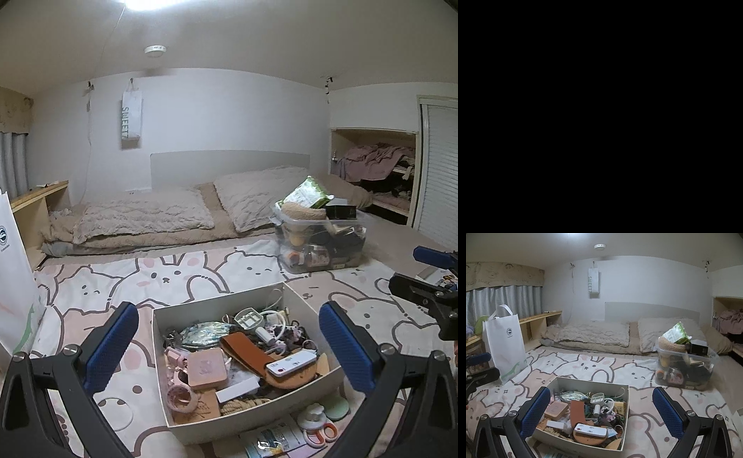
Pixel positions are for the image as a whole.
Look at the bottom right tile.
**Depth comparison between the white remote @ <590, 430> and the white tote bag @ <503, 343>: which is farther?**
the white tote bag

**Judge whether the spot at <581, 292> lies more than 54 centimetres away from the camera. Write 1 for yes and 0 for no.**
1

**What's the as-the-crow-flies distance from the white remote @ <590, 430> to the spot at <650, 328>, in cm?**
97.6 centimetres

**Say which is nearer to the lens: the spot at <637, 320> or the spot at <664, 324>.**
the spot at <664, 324>

